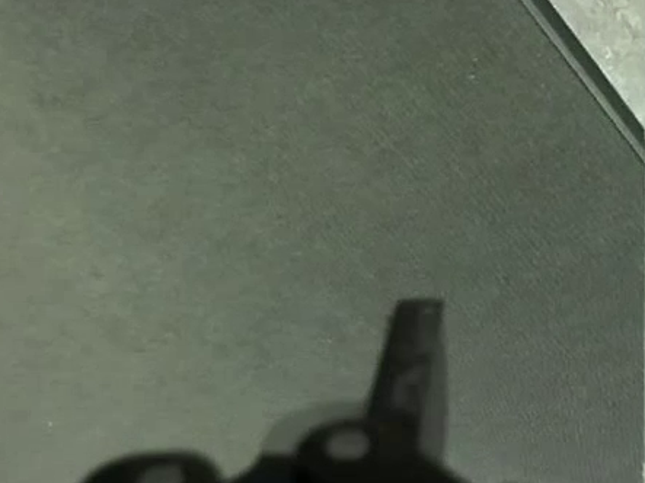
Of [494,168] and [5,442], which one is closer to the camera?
[494,168]

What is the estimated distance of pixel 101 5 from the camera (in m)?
1.843

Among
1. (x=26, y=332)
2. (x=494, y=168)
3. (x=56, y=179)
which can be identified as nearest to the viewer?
(x=494, y=168)

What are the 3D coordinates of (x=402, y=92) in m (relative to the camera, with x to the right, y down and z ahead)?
(0.135, -0.249, 1.780)

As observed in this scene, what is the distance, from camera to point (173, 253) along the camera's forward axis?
6.946 feet

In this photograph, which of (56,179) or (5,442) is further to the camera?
(5,442)

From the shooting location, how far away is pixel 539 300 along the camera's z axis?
1.950 metres

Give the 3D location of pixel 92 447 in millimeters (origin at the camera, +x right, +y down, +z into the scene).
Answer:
(-489, 451, 2504)

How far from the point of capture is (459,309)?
200.8 cm

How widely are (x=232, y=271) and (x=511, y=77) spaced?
69.4cm

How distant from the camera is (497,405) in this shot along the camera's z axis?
6.952 feet

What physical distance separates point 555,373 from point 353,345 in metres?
0.401

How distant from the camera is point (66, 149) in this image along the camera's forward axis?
203.7cm

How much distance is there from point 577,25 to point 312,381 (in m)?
0.951

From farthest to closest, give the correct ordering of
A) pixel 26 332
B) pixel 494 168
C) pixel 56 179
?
pixel 26 332, pixel 56 179, pixel 494 168

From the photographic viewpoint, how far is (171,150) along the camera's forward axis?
1979 millimetres

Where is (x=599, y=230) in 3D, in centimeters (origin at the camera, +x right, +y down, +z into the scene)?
(48.5, -1.8, 183.0)

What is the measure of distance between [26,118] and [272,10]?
530 millimetres

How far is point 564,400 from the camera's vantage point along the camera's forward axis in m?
2.068

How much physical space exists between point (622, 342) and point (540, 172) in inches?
15.55

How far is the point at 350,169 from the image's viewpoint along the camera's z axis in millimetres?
1895

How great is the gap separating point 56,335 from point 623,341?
3.783ft
